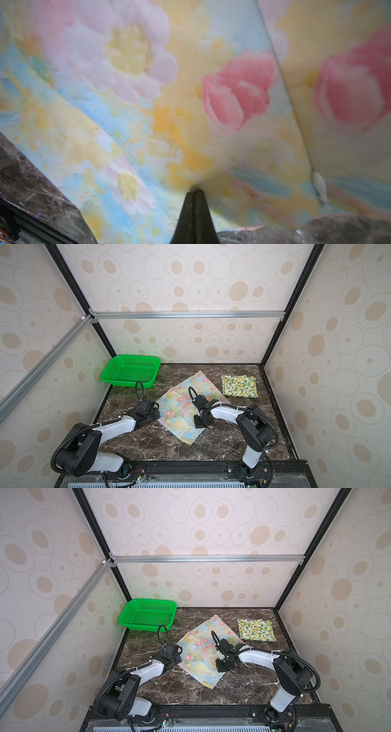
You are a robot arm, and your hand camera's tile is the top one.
sensor-to-point (41, 21) distance (centimeters): 8
more distant of point (210, 28) / point (52, 34): point (52, 34)
measured depth of point (137, 122) (centimeters): 9
farther of point (96, 165) and point (229, 89): point (96, 165)
point (304, 127) depth (from camera) (centimeters): 7
